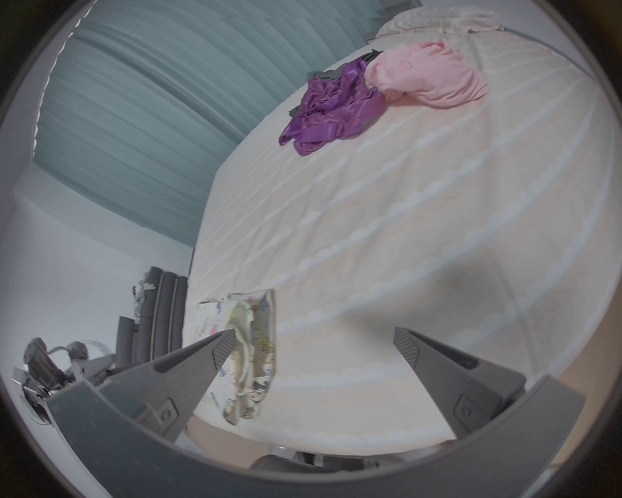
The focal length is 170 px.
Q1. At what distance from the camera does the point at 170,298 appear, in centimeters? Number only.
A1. 149.5

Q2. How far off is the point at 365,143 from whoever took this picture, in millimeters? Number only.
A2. 260

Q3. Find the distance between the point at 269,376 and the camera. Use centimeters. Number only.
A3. 20.1

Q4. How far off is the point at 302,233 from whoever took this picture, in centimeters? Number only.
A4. 27.1

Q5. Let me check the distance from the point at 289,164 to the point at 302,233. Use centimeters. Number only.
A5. 22.7

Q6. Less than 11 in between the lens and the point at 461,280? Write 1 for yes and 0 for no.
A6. 1

